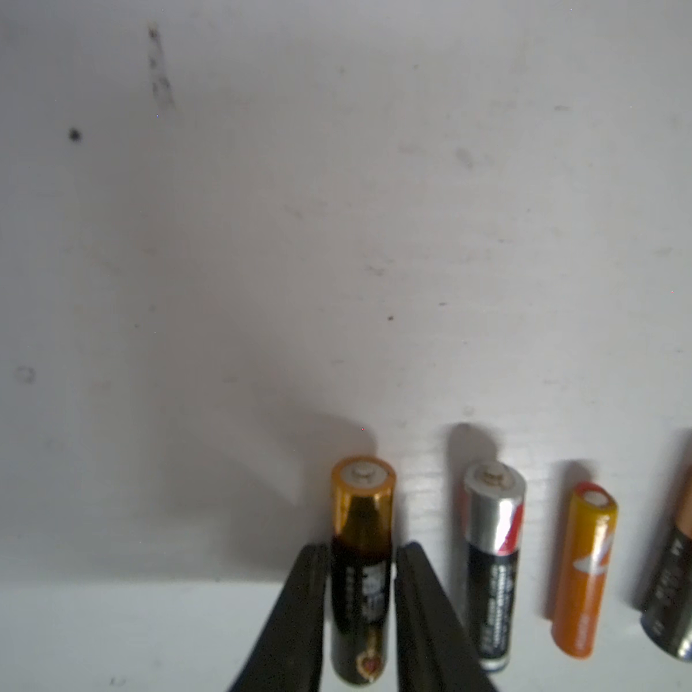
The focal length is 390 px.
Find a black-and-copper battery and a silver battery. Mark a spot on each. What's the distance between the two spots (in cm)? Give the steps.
Black-and-copper battery: at (363, 479), depth ≈ 8.2 cm
Silver battery: at (493, 486), depth ≈ 8.6 cm
Offset across the image ≈ 2.9 cm
Depth offset = 8.6 - 8.2 = 0.4 cm
Straight-line distance = sqrt(offset across the image^2 + depth offset^2) = sqrt(2.9^2 + 0.4^2) = 2.9 cm
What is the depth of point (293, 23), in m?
0.07
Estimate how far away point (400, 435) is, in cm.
9.0
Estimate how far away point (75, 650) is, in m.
0.09
